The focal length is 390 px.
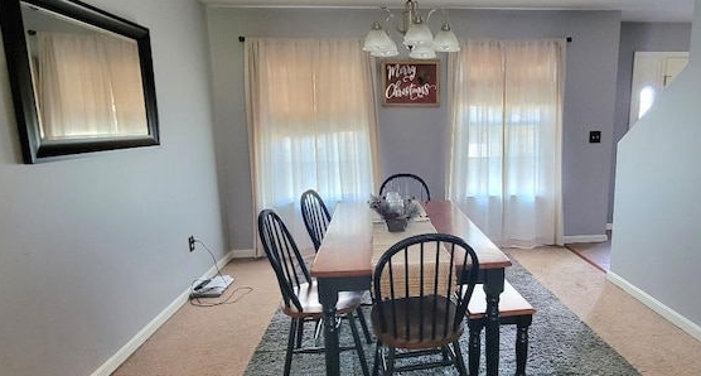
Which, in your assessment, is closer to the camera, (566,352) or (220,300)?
(566,352)

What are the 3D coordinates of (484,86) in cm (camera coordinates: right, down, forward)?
(128, -96, 363)

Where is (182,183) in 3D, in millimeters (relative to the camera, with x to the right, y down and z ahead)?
(-1268, -34, 3026)

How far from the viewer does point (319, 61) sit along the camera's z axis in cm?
355

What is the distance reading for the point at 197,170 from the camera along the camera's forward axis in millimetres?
3297

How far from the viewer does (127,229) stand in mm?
2341

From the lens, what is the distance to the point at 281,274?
180cm

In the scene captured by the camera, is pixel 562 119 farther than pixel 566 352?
Yes

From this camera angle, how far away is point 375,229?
2.24 metres

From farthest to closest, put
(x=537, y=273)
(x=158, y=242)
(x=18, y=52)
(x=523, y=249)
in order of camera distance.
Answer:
(x=523, y=249)
(x=537, y=273)
(x=158, y=242)
(x=18, y=52)

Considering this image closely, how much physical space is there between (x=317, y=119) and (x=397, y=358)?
226 centimetres

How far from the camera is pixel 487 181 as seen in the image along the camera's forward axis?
3.78 m

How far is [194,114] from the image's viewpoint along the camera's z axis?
3.27 meters

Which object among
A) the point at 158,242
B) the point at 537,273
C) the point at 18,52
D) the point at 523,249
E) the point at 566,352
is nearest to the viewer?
the point at 18,52

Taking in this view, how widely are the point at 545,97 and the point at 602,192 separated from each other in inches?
46.9

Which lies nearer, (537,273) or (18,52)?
(18,52)

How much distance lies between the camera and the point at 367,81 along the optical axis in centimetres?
358

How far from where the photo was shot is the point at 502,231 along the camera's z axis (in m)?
3.88

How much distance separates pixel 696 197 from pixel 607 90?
191cm

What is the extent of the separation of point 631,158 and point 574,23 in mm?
1626

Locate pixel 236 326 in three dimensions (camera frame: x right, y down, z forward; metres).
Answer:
(-0.74, 0.90, 2.60)

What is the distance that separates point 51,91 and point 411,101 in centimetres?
272

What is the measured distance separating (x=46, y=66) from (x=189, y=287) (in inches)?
72.0
